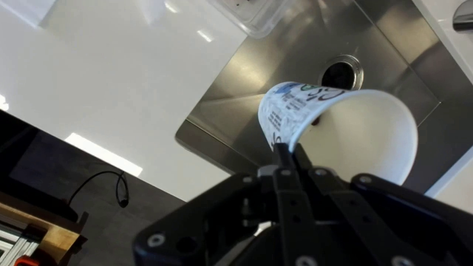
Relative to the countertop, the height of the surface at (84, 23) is 0 cm.
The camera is 41 cm above the countertop.
